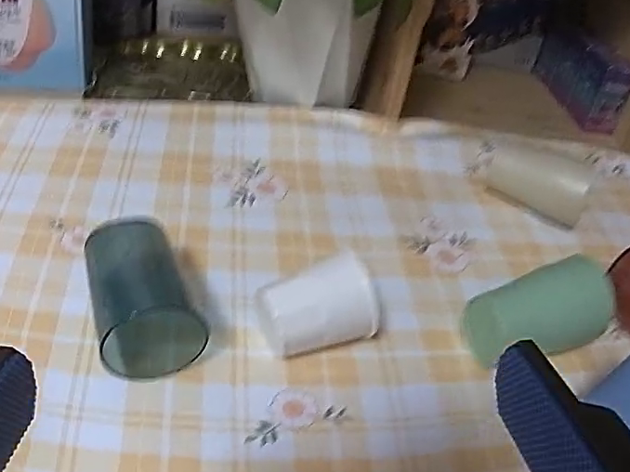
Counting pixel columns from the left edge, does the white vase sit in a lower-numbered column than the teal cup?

No.

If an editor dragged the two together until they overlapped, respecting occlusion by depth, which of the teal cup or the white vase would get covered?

The white vase.

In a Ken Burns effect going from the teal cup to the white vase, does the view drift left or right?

Right.

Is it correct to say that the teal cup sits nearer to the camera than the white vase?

Yes.

